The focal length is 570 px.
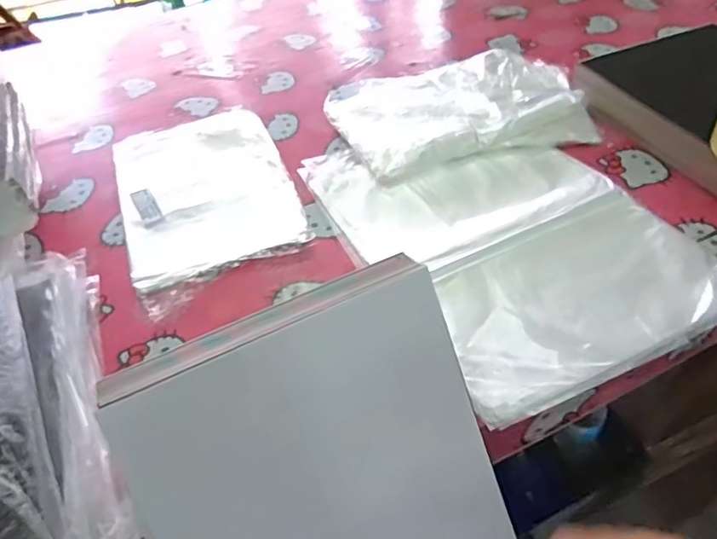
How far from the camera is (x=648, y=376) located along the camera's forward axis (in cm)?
59.1

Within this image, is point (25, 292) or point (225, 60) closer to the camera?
point (25, 292)

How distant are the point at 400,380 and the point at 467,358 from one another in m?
0.118

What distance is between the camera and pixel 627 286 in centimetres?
60.1

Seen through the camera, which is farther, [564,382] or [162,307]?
[162,307]

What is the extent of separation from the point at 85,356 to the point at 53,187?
0.363 m

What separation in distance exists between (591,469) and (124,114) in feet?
3.361

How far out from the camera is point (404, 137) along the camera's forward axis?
2.559ft

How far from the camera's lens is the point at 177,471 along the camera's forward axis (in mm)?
398

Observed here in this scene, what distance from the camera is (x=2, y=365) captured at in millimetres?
512

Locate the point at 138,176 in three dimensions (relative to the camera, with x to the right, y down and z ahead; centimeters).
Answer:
(-31.2, -13.1, 81.3)

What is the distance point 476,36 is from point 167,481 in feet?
3.156

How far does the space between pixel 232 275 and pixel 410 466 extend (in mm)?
320

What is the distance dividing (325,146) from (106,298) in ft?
1.225

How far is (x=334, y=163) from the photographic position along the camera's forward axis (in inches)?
31.78

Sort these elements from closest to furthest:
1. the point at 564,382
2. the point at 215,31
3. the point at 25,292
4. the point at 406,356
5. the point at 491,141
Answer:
the point at 406,356, the point at 564,382, the point at 25,292, the point at 491,141, the point at 215,31

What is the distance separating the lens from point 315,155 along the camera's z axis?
0.836 meters

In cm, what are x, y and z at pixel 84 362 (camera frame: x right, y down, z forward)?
(-27.6, 9.4, 57.9)

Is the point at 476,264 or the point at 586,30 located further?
the point at 586,30

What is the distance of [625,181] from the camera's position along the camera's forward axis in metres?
0.729

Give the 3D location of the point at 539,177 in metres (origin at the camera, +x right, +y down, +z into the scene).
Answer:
(0.232, -0.117, 0.736)

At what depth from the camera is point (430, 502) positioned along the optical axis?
443 mm

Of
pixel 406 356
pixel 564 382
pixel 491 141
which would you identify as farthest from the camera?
pixel 491 141
